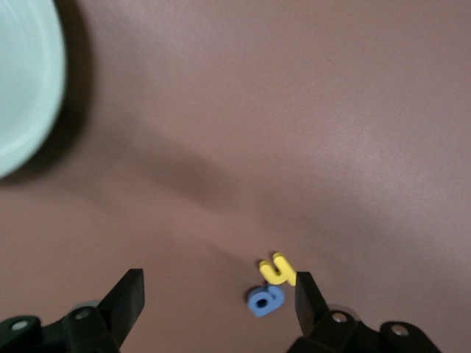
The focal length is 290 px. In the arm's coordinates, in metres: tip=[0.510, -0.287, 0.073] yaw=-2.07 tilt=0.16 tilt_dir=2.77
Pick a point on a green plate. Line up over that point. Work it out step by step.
Green plate: at (32, 40)
Where the gripper would land: (223, 229)
Offset right in the picture ≈ -0.131 m
Offset up in the picture ≈ 0.150 m
Picture right, in the arm's axes = (cos(yaw), sin(yaw)) = (cos(-2.07), sin(-2.07)) = (-0.479, -0.878)
Picture up, in the arm's axes = (-sin(yaw), cos(yaw)) = (0.878, -0.479)
Move = offset right × picture right + offset up × picture up = -0.131 × (-0.479, -0.878) + 0.150 × (0.878, -0.479) = (0.194, 0.043) m
Goal = tip + move = (0.510, -0.287) + (0.194, 0.043) = (0.704, -0.244) m
Length of the move = √(0.194² + 0.043²) = 0.199 m
Lined up before the move (within 0.02 m)? 0.199 ≥ 0.02, so no
